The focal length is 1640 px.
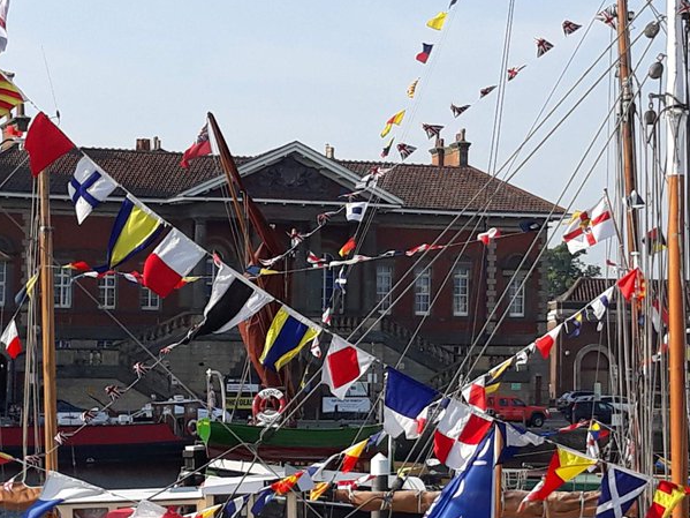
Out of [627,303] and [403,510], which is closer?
[627,303]

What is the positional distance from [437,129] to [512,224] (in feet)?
143

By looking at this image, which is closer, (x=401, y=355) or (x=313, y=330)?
(x=313, y=330)

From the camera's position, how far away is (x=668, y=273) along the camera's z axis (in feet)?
49.9

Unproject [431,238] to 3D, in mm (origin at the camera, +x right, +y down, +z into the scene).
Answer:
(3657, -877, 69277)

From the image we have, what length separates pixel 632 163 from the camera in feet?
64.8

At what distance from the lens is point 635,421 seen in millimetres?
18160

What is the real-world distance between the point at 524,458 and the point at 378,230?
19801 mm

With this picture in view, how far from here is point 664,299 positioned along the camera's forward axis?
62.6 feet

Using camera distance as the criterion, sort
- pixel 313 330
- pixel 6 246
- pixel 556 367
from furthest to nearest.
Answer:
pixel 556 367 → pixel 6 246 → pixel 313 330

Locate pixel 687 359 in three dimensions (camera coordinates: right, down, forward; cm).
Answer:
(322, 94, 1527)

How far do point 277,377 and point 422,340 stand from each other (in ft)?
80.1

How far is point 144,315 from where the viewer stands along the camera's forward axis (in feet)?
220

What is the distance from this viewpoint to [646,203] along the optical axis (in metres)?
18.6

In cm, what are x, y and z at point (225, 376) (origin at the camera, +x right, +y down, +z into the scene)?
(-468, 461, 6465)

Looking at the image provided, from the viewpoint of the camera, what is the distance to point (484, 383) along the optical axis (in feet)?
52.5

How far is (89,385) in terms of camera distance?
62.4 metres

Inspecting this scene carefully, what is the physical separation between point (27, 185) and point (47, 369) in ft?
128

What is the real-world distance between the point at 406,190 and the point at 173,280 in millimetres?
57147

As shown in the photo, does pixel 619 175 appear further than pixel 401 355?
No

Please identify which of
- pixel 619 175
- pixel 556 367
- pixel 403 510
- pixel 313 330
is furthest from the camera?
pixel 556 367

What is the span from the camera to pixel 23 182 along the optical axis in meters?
62.9

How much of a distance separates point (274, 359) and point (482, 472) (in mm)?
1877
